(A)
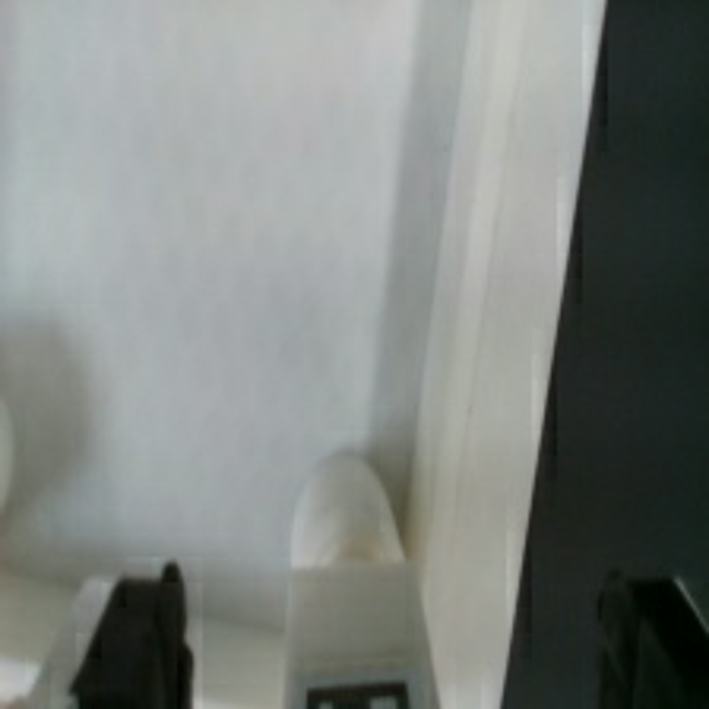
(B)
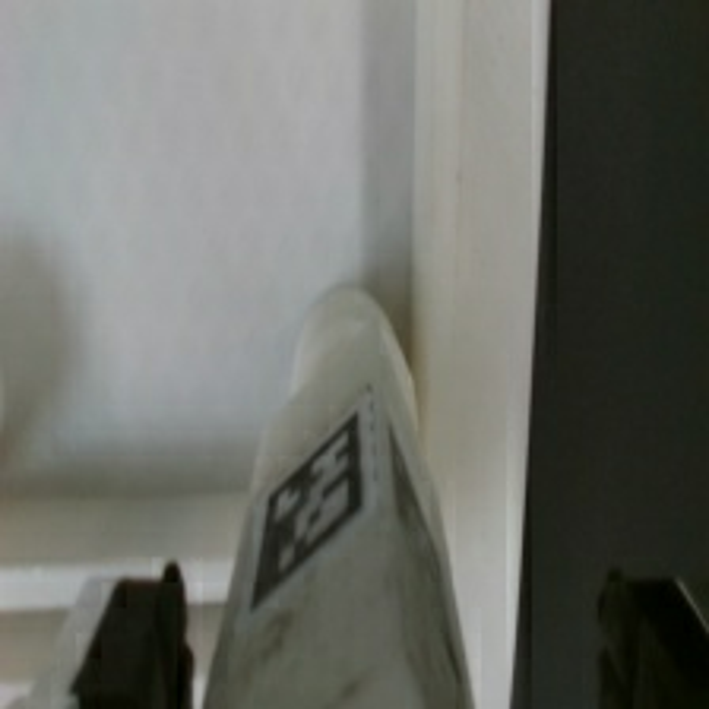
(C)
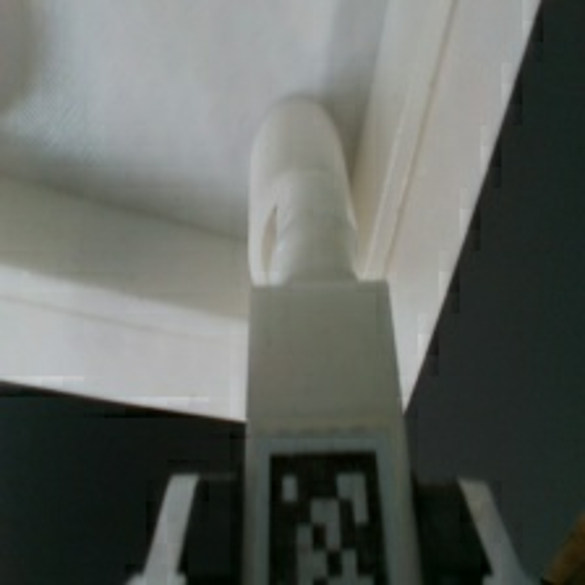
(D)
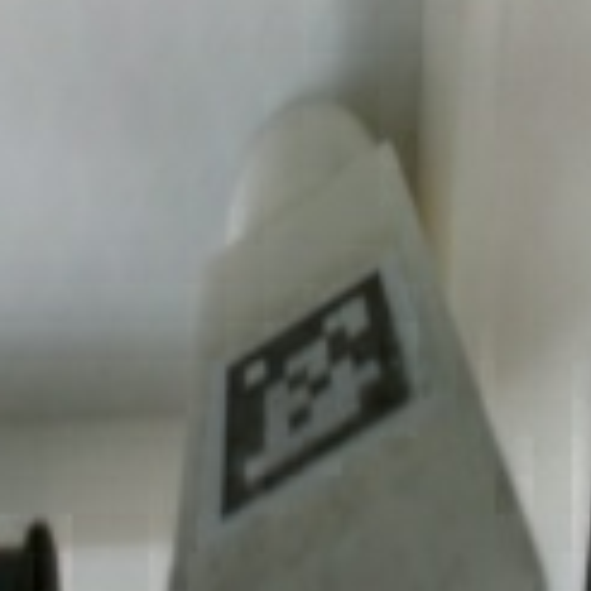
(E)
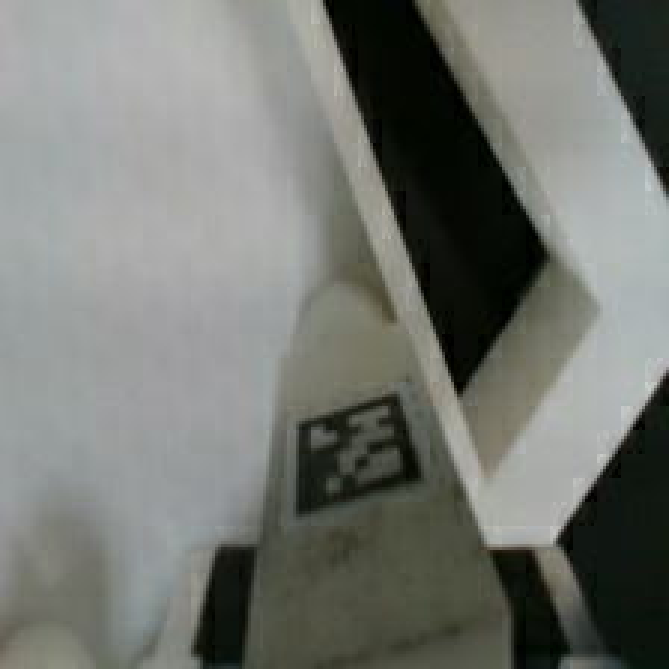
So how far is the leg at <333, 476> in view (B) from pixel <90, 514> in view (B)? about 90 millimeters
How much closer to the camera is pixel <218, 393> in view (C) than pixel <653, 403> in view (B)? 27 millimeters
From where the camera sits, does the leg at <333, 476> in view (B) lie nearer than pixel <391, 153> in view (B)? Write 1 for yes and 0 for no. 1
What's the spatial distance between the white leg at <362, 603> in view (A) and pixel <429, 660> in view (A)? about 16 millimeters
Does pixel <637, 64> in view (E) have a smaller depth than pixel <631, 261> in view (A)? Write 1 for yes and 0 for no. 1
